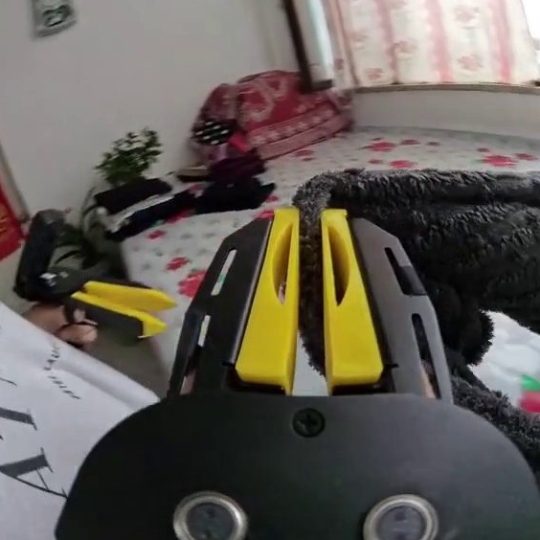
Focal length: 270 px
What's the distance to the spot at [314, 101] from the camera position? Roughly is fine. approx. 7 feet
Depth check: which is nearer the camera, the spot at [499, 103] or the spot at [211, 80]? the spot at [499, 103]
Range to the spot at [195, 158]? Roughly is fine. approx. 8 feet
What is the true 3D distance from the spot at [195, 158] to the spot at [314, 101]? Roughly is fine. approx. 4 feet
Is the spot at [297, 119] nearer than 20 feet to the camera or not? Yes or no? yes
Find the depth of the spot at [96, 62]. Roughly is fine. approx. 6 feet
